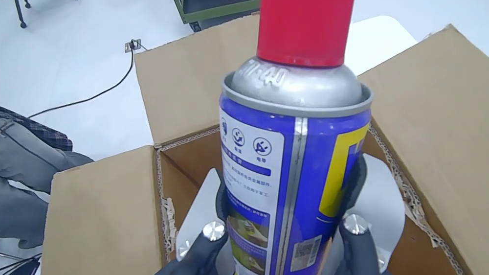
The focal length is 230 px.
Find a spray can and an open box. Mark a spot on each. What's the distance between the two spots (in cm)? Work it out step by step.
Spray can: at (289, 132), depth ≈ 7.7 cm
Open box: at (457, 142), depth ≈ 19.6 cm
Difference across the image ≈ 15.4 cm
Depth difference = 19.6 - 7.7 = 11.9 cm
Total distance = √(difference across the image² + depth difference²) = √(15.4² + 11.9²) = 19.5 cm
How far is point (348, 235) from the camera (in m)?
0.080
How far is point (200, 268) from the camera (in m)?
0.075
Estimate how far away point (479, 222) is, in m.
0.173
